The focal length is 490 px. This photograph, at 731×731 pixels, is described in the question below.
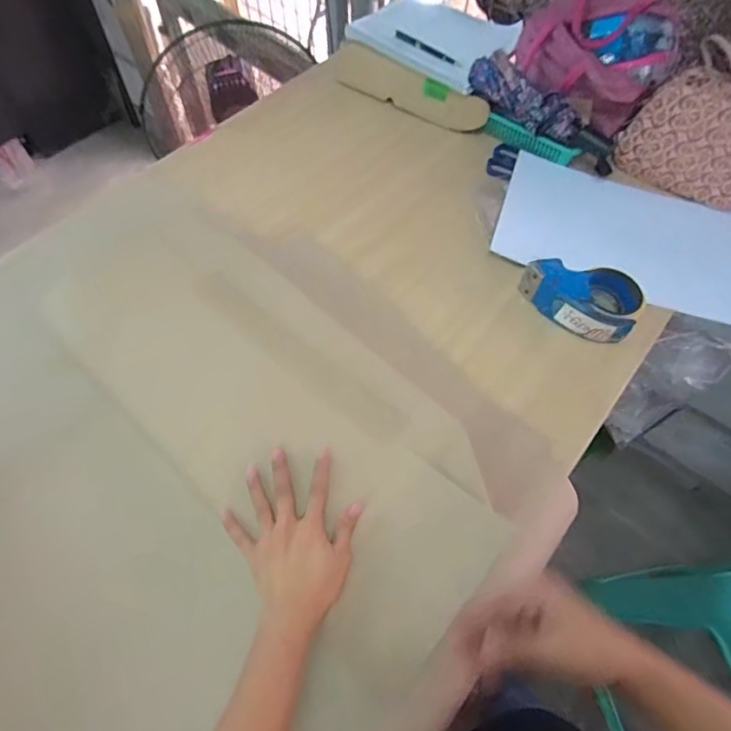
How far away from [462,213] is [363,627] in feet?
2.165

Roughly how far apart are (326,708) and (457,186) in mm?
806

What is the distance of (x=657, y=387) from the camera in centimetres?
113.0

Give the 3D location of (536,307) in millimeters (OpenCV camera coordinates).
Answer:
(256, -86, 728)

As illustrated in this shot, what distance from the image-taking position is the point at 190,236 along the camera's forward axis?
0.691 m

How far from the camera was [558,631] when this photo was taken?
36.2 centimetres

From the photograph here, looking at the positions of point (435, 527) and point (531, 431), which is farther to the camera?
point (531, 431)

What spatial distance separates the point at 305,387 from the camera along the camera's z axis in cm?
58.2

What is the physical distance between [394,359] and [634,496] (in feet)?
4.572

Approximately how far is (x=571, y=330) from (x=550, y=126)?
39.4 centimetres

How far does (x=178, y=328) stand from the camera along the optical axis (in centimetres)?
60.0

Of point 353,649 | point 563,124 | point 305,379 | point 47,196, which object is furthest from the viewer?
point 47,196

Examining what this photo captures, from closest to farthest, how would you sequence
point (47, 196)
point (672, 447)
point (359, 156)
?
point (359, 156), point (672, 447), point (47, 196)

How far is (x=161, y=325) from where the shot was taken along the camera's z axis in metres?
0.600

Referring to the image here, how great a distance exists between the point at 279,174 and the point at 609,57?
0.620 metres

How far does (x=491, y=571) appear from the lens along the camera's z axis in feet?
1.479

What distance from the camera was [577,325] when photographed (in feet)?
2.299

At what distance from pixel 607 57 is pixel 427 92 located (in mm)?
319

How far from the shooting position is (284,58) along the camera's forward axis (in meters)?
1.590

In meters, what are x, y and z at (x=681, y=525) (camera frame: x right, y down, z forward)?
(1.035, 0.525, 1.598)

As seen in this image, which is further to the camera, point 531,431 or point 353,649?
point 531,431

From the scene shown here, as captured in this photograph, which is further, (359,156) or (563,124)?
(359,156)

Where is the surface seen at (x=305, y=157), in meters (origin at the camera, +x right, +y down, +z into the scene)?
(-0.117, -0.402, 0.942)
